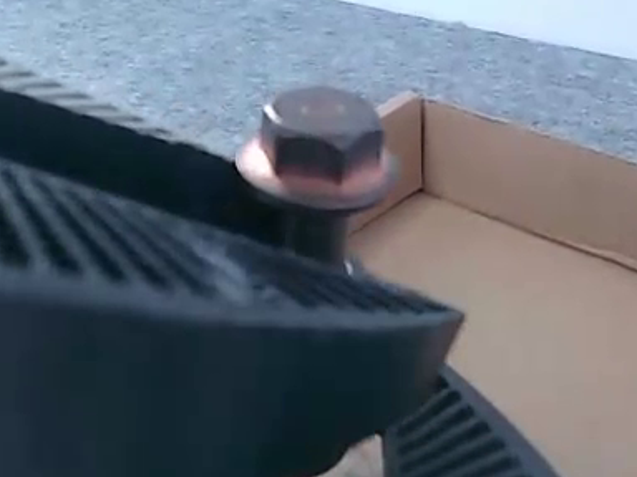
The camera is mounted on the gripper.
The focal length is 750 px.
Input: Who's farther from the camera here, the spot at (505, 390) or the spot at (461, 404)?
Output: The spot at (505, 390)
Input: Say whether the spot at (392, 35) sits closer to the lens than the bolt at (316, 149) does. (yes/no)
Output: No
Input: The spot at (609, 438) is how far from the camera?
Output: 19.3 cm
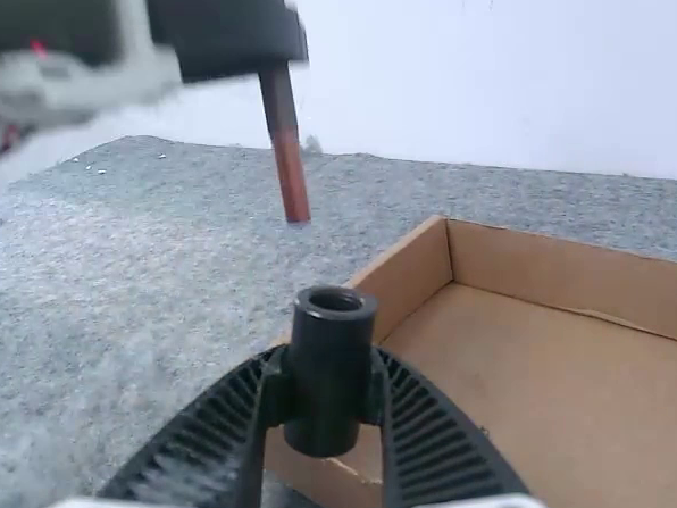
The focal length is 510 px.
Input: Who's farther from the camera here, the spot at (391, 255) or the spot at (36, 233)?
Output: The spot at (36, 233)
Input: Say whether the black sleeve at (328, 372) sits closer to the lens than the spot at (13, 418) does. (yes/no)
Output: Yes
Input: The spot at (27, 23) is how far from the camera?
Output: 9.2 cm
